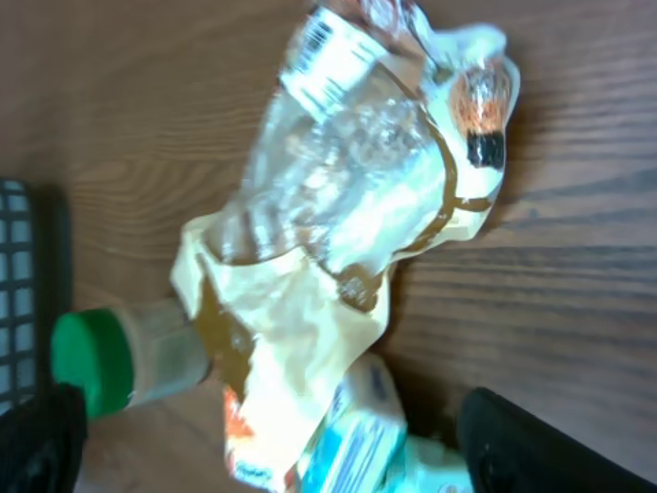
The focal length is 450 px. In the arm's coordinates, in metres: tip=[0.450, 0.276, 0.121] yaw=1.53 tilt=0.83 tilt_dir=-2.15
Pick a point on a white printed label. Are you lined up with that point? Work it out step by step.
White printed label: at (330, 44)
Spot straight below the gripper: (478, 320)
Gap right in the picture ≈ -0.056 m
Gap up in the picture ≈ 0.120 m
Picture right, in the arm's axes = (cos(yaw), sin(yaw)) = (cos(1.53), sin(1.53)) = (0.041, 0.999)
Picture up, in the arm's axes = (-sin(yaw), cos(yaw)) = (-0.999, 0.041)
Move = gap right * picture right + gap up * picture up = -0.056 * (0.041, 0.999) + 0.120 * (-0.999, 0.041) = (-0.122, -0.051) m
Goal = tip + move = (0.450, 0.276) + (-0.122, -0.051) = (0.328, 0.225) m
Length of the move = sqrt((-0.122)^2 + (-0.051)^2) = 0.132 m
Lined up (within 0.02 m)? 0.132 >= 0.02, so no
